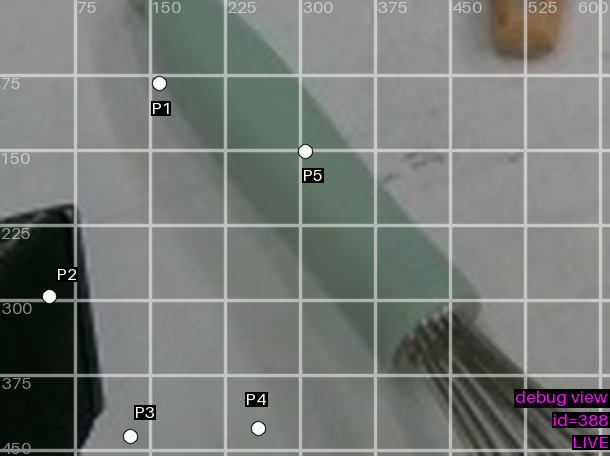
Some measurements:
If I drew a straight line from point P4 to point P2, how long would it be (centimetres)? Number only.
11.2
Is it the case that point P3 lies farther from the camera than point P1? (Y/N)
N
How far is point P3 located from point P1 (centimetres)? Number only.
9.0
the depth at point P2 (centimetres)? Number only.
7.7
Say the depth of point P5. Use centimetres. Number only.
19.9
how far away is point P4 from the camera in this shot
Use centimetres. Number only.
18.3
